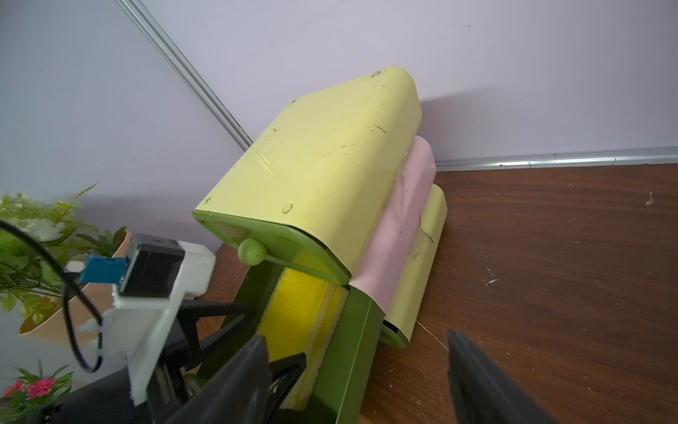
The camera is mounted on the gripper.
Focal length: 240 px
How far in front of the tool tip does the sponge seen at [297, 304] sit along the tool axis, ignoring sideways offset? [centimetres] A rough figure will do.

The sponge seen at [297, 304] is 13 cm ahead.

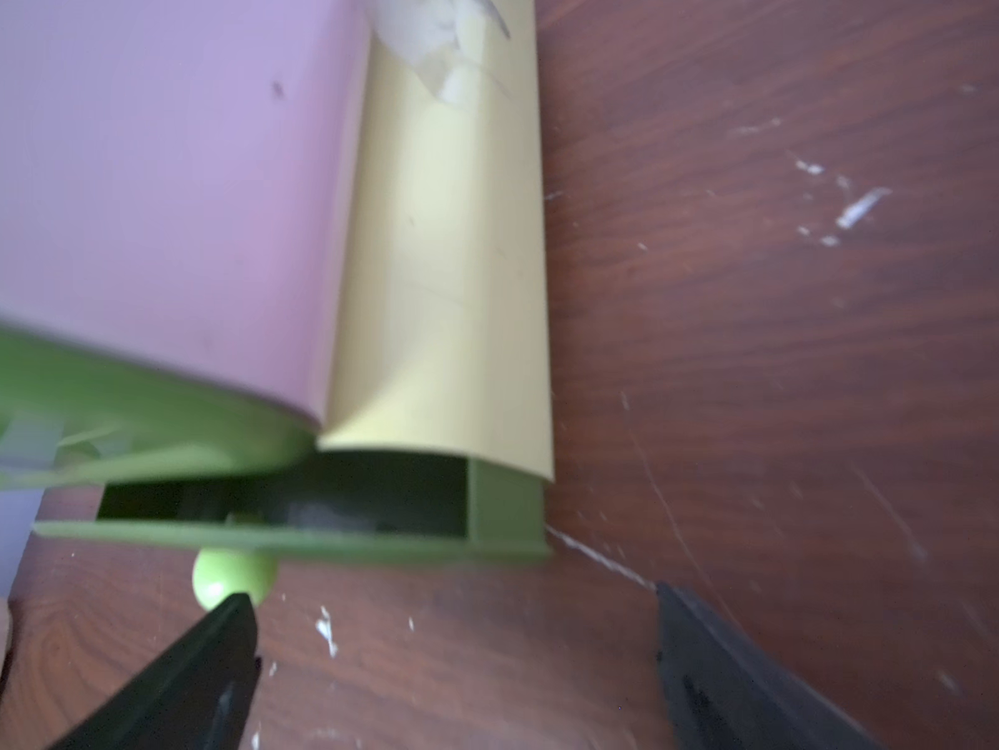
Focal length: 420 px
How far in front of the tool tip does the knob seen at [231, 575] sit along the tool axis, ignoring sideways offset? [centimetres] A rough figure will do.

The knob seen at [231, 575] is 3 cm ahead.

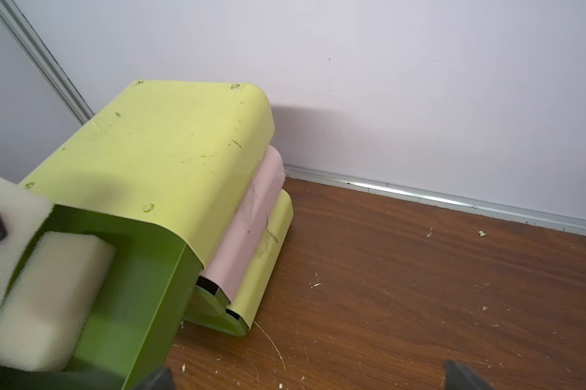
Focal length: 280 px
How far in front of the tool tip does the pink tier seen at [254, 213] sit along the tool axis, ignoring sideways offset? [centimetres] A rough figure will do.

The pink tier seen at [254, 213] is 25 cm ahead.

